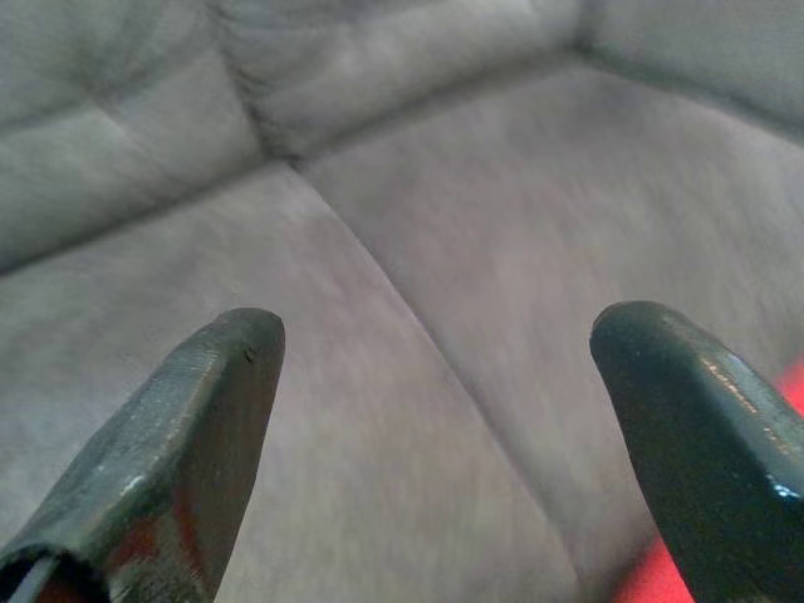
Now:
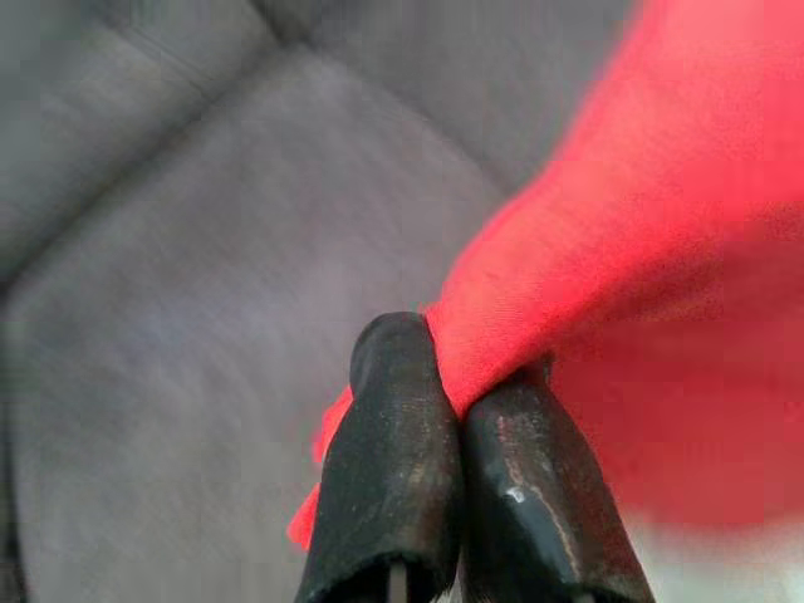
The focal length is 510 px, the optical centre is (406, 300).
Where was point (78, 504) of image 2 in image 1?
out of view
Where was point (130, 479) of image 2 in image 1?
out of view
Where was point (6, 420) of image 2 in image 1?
out of view
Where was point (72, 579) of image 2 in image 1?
out of view
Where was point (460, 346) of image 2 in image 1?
moved
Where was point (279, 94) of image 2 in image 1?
[249, 211]
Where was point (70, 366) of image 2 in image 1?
out of view
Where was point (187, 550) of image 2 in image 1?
out of view
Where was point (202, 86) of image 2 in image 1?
[177, 178]
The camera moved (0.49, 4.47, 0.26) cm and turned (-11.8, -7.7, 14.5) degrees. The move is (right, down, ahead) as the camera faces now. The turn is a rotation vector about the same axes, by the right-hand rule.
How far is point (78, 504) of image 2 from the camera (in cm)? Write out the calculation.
Match in image 1: out of view, so can't triangulate
Estimated depth ≈ 37.4 cm
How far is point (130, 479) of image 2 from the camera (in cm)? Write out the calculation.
Match in image 1: out of view, so can't triangulate
Estimated depth ≈ 36.4 cm
